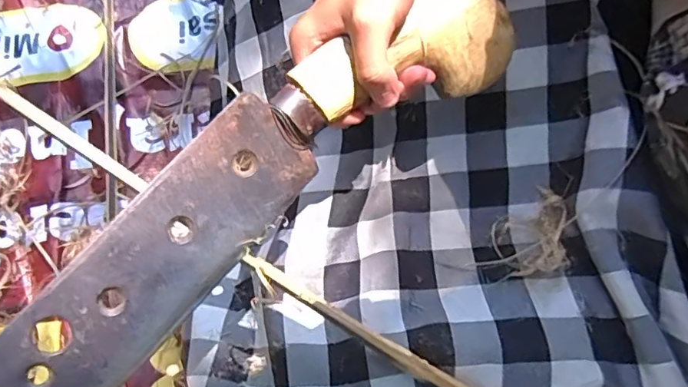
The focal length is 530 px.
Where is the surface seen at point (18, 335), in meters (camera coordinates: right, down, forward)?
(-0.169, 0.074, 0.262)

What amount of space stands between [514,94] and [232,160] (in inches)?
9.32

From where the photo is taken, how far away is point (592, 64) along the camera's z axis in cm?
41.6

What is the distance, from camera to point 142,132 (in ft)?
1.84

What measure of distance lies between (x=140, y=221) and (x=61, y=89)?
0.37 metres

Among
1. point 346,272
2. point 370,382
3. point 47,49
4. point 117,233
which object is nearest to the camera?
point 117,233

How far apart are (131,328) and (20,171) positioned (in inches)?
14.31

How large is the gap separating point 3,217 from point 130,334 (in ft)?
1.14

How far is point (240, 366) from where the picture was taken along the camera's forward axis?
1.375ft

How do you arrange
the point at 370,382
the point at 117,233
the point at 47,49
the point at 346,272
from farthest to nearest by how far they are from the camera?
the point at 47,49
the point at 346,272
the point at 370,382
the point at 117,233

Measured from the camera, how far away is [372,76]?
30.6 cm

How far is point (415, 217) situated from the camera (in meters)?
0.42

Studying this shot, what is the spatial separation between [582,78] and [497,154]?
82 mm

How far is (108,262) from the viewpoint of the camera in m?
0.28

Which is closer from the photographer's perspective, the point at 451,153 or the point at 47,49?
the point at 451,153

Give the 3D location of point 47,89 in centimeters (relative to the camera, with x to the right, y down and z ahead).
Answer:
(-33.4, -11.7, 55.9)

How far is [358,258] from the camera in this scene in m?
0.41

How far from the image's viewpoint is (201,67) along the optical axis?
57.6cm

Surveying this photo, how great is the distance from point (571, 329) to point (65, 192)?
0.49 metres

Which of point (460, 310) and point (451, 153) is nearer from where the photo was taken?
point (460, 310)

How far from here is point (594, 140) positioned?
40.5 centimetres

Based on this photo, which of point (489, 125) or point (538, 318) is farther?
point (489, 125)

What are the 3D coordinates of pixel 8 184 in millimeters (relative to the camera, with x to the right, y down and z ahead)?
(-365, -9, 539)
